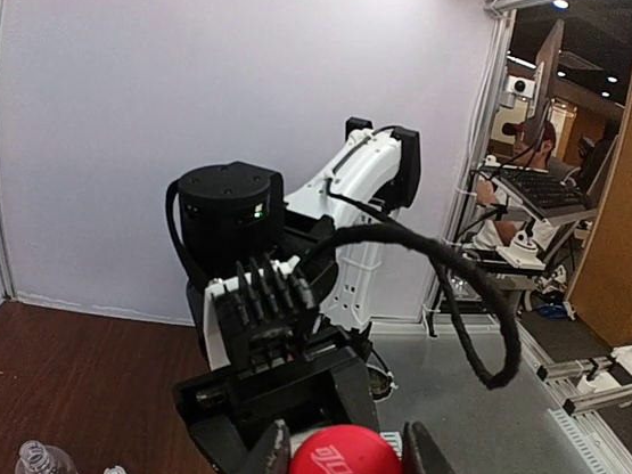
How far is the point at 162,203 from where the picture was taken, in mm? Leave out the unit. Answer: 704
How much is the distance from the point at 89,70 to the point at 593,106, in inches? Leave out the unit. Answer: 198.3
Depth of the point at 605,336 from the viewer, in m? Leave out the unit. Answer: 2.160
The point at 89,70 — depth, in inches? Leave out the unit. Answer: 23.3
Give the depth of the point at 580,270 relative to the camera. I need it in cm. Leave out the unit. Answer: 256.2
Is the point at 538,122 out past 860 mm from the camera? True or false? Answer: False
